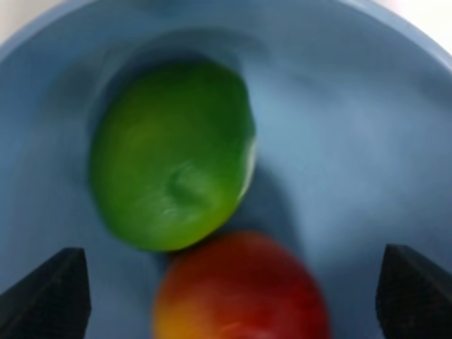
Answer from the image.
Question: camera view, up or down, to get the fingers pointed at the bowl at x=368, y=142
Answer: up

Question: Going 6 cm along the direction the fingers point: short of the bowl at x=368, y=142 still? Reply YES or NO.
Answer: YES.

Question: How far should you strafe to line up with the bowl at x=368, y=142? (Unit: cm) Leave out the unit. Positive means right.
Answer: +6.1

